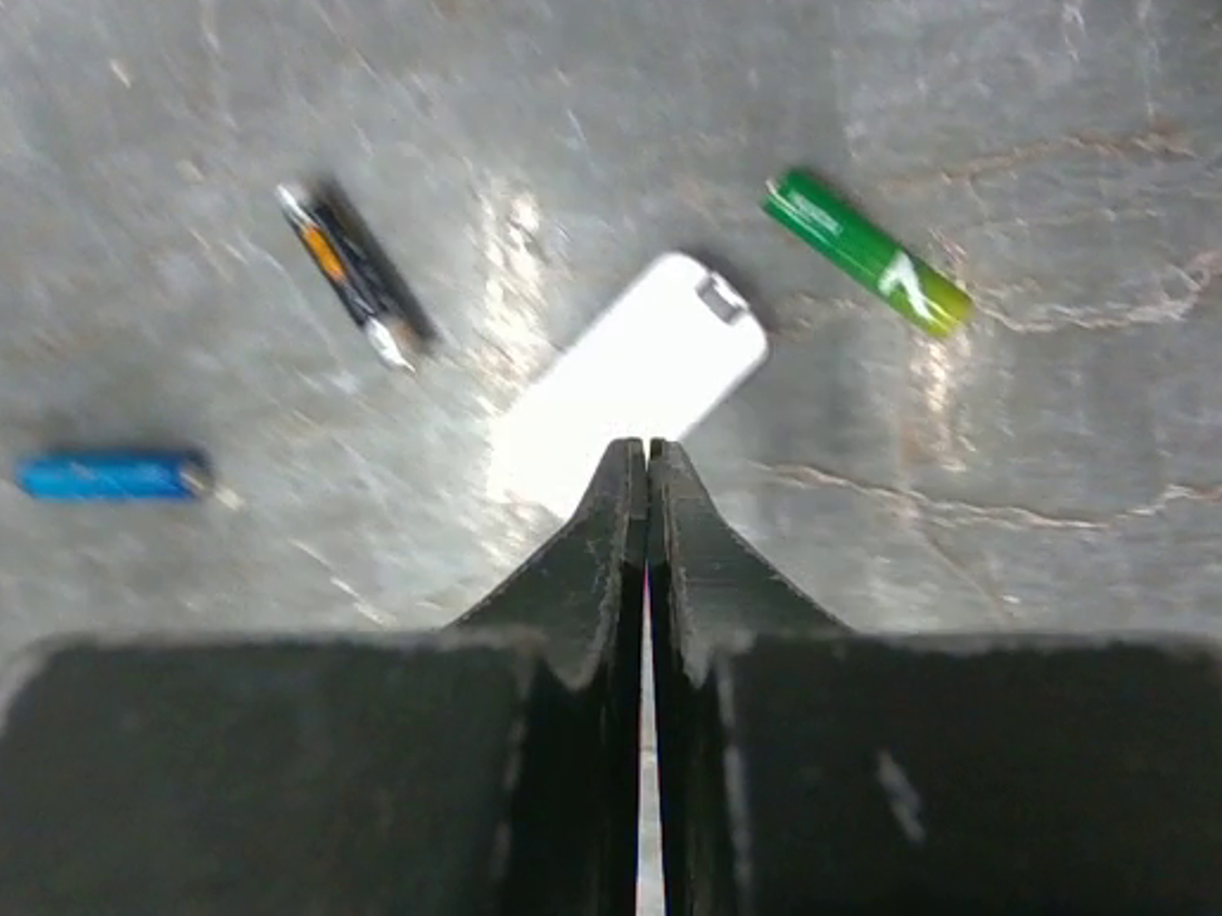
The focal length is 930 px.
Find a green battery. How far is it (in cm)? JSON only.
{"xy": [800, 202], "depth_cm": 17.2}
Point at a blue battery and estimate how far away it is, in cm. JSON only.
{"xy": [105, 475], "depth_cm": 20.5}
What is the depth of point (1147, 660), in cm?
3.4
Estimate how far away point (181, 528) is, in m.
0.215
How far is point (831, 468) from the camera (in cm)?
18.8
